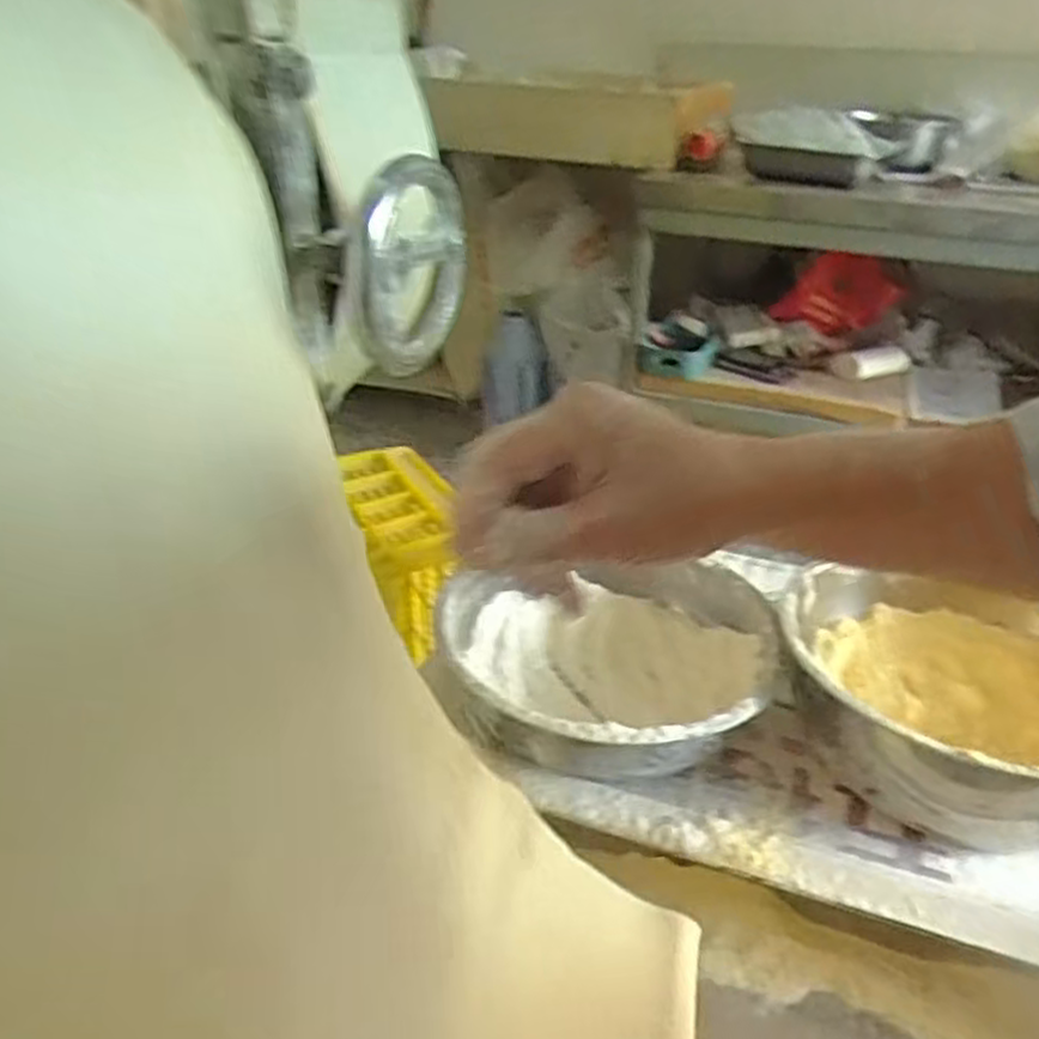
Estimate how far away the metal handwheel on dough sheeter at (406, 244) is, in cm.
41.1
